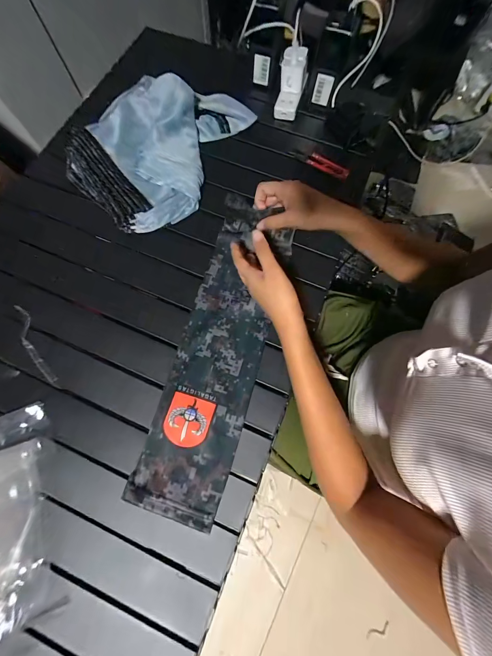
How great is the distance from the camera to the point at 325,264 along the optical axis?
0.445m

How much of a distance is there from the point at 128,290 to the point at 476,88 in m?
1.496

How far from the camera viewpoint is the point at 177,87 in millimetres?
442

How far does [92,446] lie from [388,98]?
1.528 m

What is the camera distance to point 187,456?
1.230ft

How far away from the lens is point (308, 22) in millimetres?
807

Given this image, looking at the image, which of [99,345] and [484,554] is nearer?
[484,554]

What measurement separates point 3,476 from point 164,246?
0.380 m

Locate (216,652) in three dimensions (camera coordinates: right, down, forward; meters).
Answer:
(-0.072, 0.760, 0.719)

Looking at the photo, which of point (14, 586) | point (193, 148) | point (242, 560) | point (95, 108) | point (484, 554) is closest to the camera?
point (484, 554)

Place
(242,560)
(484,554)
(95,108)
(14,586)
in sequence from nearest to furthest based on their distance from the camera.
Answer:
(484,554) → (14,586) → (95,108) → (242,560)

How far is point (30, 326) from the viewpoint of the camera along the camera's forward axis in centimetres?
41.0

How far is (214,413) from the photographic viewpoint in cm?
38.5

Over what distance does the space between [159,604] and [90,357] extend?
0.311 m

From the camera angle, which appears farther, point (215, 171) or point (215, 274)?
point (215, 171)

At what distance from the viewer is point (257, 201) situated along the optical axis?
0.381m

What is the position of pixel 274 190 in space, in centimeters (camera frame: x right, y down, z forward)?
(3.9, -19.3, 36.5)

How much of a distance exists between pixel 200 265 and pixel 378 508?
14.95 inches

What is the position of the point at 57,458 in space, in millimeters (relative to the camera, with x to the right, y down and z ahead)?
(-249, 169, 375)

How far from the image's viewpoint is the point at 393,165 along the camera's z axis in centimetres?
96.4

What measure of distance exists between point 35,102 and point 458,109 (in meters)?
1.469

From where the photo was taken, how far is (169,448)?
0.374 meters
